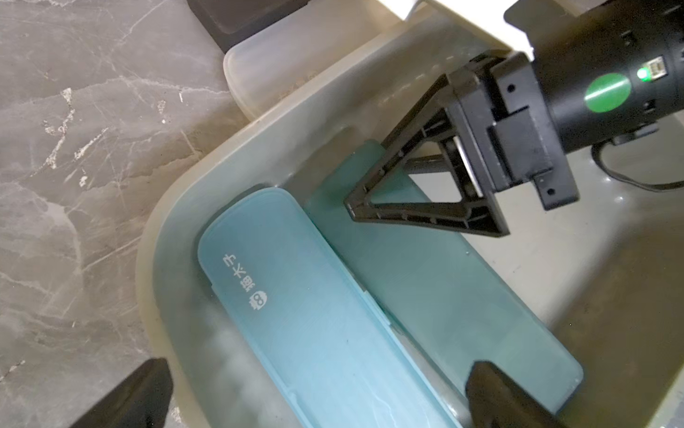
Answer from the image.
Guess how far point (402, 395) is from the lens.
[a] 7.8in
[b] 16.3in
a
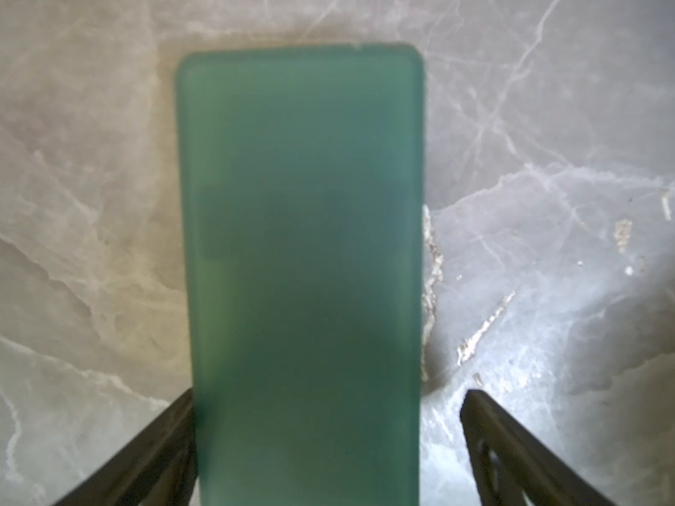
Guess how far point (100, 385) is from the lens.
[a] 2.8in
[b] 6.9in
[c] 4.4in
c
